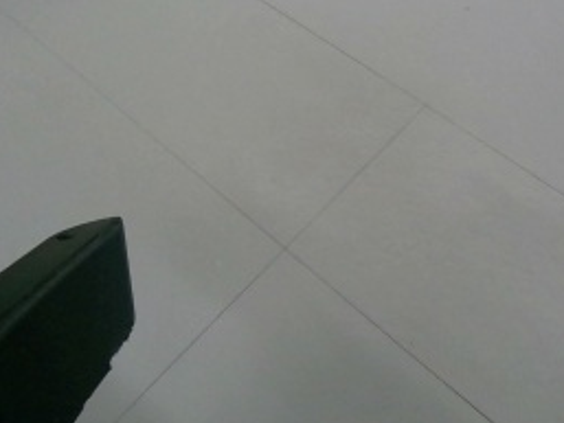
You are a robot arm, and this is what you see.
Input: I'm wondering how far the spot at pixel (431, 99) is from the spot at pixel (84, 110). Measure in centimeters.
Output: Somewhere around 15.8 centimeters.
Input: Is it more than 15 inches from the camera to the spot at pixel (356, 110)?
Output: no
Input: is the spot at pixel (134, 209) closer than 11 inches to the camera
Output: yes
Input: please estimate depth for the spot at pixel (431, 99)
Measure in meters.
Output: About 0.213 meters.
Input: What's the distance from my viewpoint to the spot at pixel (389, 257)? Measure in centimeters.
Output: The camera is 18.2 centimeters from the spot at pixel (389, 257).
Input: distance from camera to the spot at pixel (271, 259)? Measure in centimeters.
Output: 18.5 centimeters.
